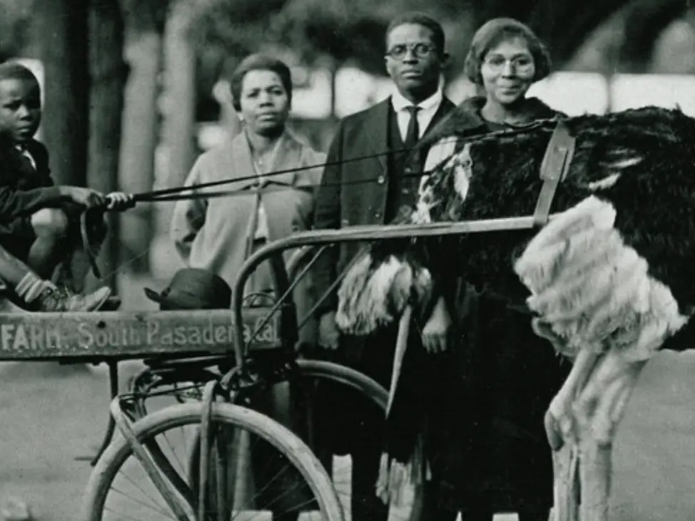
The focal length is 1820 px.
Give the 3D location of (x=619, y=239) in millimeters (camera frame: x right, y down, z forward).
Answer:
(770, -61, 5162)

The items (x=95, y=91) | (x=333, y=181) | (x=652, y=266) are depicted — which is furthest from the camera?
(x=95, y=91)

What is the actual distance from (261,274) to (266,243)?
45 cm

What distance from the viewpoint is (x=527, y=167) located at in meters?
5.44

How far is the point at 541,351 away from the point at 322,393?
0.82m

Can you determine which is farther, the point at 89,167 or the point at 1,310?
the point at 89,167

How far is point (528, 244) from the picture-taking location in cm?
532

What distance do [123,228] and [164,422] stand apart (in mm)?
12801

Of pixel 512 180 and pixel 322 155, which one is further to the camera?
pixel 322 155

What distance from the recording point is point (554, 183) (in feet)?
17.2

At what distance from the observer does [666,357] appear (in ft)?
42.7

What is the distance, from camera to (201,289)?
5926 mm

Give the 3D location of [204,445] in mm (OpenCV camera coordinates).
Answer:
(-407, 527, 5212)

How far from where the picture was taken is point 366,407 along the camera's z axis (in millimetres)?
6167

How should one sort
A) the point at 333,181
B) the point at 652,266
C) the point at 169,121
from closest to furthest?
the point at 652,266
the point at 333,181
the point at 169,121

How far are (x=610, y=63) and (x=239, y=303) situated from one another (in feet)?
61.7

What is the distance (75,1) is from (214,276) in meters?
5.71

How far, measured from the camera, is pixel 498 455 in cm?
577

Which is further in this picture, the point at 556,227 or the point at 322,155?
the point at 322,155

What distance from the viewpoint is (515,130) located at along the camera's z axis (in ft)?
17.8

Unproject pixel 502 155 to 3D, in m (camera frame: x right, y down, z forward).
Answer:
(0.47, -0.32, 5.52)

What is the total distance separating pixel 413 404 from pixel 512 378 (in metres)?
0.34

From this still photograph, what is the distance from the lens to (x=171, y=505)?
5.33 meters
